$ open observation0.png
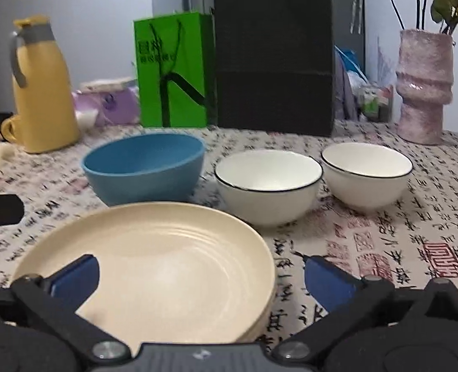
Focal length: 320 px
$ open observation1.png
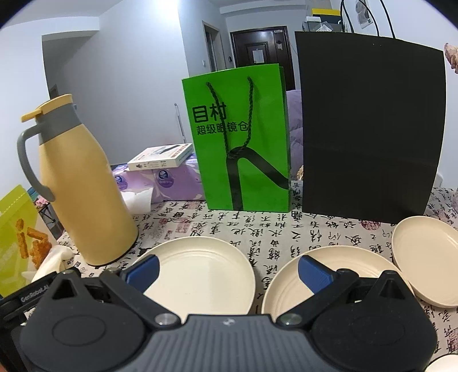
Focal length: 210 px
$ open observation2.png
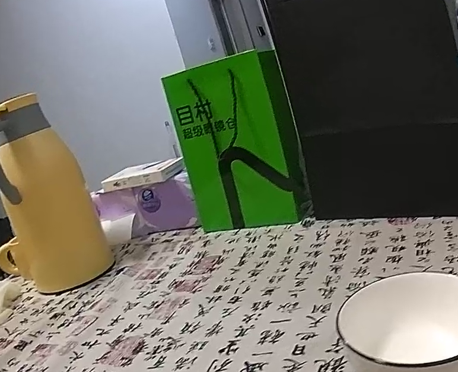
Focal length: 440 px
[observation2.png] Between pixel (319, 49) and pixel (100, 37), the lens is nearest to pixel (319, 49).
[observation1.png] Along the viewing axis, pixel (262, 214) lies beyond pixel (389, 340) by 0.39 m.
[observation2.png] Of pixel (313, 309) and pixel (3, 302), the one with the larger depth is pixel (3, 302).
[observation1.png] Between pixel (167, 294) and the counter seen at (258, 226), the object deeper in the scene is the counter seen at (258, 226).
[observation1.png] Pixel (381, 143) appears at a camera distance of 0.27 m.
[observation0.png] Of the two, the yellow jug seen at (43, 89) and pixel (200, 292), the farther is the yellow jug seen at (43, 89).
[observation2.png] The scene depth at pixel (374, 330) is 0.32 m.
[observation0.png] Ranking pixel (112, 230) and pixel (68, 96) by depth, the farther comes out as pixel (68, 96).
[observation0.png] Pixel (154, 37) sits 0.67 m from the camera.
